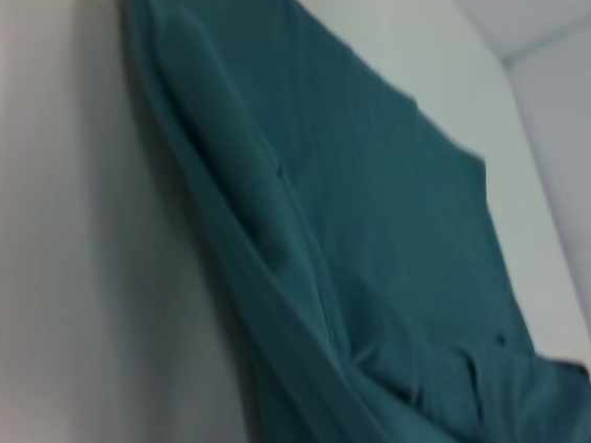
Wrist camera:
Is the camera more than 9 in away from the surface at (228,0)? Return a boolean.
True
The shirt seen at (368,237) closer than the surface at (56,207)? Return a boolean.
False
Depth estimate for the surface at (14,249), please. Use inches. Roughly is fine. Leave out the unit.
9
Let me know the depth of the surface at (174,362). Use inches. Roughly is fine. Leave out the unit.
10
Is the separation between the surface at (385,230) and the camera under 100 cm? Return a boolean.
True
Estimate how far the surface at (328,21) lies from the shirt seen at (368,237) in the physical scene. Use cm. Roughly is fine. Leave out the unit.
21
